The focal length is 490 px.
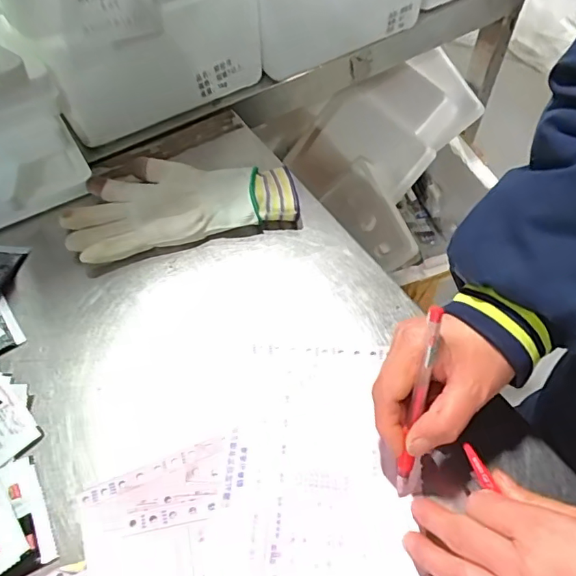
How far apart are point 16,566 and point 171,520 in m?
0.100

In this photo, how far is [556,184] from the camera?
29.1 centimetres

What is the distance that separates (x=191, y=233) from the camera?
44.6 centimetres

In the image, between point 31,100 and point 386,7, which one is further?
point 386,7

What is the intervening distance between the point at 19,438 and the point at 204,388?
0.445 ft

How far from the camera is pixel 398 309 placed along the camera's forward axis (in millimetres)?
418

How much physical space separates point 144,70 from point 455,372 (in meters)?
0.410

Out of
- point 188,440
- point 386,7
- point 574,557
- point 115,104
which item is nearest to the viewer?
point 574,557

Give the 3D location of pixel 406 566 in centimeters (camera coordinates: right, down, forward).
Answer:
(7.6, 17.7, 31.3)

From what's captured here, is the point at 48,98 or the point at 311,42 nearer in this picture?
the point at 48,98

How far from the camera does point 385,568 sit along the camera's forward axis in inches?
12.28

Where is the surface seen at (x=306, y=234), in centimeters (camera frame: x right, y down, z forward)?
(1.7, -5.1, 46.3)

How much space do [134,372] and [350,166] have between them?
56.1 centimetres

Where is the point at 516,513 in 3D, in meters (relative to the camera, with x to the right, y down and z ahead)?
(0.123, 0.121, 0.265)

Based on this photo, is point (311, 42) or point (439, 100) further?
point (439, 100)

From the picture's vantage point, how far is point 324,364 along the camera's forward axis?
0.390m

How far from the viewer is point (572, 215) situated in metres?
0.286

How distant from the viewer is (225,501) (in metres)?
0.327

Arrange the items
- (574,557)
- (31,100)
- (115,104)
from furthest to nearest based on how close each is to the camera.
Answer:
(115,104)
(31,100)
(574,557)

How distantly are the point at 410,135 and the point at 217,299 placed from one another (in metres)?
0.542

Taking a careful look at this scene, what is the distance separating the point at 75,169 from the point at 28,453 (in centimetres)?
26.7

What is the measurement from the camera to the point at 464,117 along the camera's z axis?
32.84 inches

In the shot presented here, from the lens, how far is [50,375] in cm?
39.0
